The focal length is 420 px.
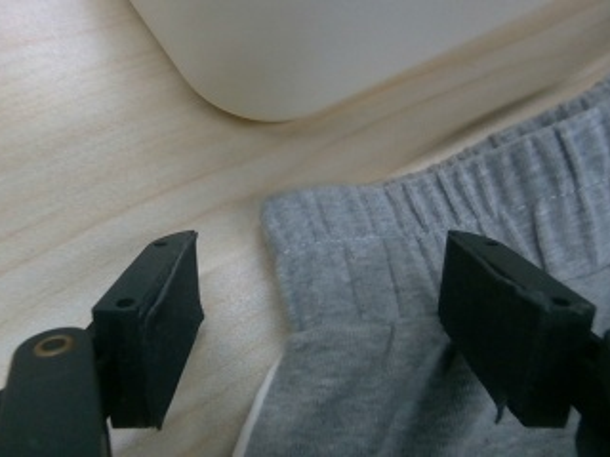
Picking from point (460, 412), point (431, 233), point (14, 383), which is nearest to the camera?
point (14, 383)

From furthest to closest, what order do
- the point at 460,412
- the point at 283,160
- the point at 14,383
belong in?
1. the point at 283,160
2. the point at 460,412
3. the point at 14,383

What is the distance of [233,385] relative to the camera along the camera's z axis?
0.108 m

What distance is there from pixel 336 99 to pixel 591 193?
3.25 inches

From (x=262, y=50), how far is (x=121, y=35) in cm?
7.3

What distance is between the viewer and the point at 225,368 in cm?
10.9

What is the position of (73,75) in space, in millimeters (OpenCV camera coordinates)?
(-79, -52, 137)

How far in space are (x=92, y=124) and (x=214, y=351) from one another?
0.273 feet

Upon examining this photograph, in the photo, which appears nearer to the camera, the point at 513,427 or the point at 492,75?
the point at 513,427

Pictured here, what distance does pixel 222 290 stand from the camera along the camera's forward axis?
11.7cm

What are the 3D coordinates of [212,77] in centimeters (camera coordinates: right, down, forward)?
(-2.7, -4.5, 12.1)

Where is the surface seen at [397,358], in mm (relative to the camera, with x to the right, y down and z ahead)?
(21, 30, 96)

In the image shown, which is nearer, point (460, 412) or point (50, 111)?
point (460, 412)

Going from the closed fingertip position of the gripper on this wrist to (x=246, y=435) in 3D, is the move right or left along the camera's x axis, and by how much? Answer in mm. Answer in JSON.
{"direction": "left", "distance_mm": 19}

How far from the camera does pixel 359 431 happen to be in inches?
3.53

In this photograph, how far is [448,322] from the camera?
0.094m

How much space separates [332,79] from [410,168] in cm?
4.0

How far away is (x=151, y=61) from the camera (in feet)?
0.475

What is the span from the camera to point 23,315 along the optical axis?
10.6cm

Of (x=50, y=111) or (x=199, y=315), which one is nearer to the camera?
(x=199, y=315)

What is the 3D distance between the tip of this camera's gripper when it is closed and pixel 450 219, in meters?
0.039

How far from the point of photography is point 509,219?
121 millimetres

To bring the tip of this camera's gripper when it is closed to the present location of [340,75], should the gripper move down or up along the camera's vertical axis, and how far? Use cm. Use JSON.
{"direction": "up", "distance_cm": 5.6}

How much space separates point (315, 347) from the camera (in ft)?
0.311

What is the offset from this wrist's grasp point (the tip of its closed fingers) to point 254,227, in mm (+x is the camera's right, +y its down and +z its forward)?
(-20, -8, 12)

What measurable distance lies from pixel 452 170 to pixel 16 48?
15.3 cm

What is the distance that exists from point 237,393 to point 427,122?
0.370 feet
